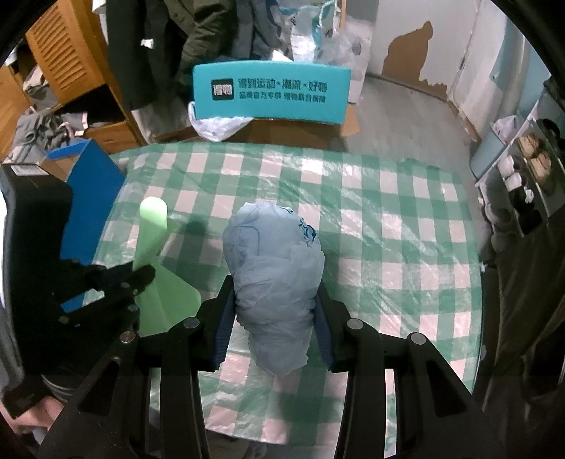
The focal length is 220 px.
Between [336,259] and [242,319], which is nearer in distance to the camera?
[242,319]

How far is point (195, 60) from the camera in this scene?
343 millimetres

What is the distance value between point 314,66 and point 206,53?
0.233m

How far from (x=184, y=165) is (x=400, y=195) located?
1.120 ft

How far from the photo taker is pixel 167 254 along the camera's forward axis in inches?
10.68

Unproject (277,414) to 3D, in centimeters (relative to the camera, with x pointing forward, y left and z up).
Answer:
(17.4, -0.4, -20.6)

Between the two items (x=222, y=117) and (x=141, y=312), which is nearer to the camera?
(x=141, y=312)

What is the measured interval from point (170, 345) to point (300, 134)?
0.531 m

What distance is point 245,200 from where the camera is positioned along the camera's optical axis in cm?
30.2

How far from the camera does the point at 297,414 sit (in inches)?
6.86

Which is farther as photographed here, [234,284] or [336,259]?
[336,259]

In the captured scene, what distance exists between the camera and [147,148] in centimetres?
33.7

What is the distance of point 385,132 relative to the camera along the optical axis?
87.7 centimetres

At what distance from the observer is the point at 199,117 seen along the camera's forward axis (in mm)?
452

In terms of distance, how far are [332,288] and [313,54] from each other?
0.463m

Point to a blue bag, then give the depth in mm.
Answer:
[275,268], 98 mm

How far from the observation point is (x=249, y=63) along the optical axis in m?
0.352

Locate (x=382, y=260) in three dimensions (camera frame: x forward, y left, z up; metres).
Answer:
(0.259, -0.142, -0.043)
